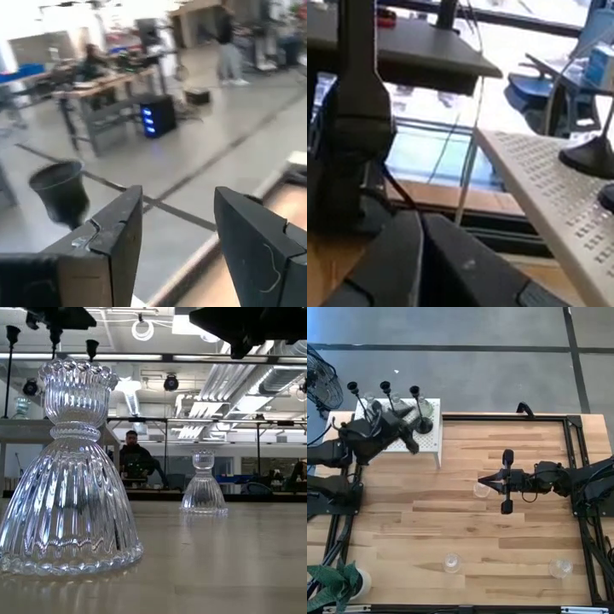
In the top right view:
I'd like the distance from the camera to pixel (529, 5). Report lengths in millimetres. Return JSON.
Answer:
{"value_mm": 3444}
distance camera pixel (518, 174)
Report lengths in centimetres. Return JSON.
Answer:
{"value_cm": 47.6}
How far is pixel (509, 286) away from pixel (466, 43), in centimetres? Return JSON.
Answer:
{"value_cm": 119.3}
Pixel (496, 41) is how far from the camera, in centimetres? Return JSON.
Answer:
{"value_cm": 347.6}
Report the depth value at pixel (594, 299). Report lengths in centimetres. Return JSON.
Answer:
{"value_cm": 32.0}
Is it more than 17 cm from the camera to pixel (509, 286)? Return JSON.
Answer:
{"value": false}
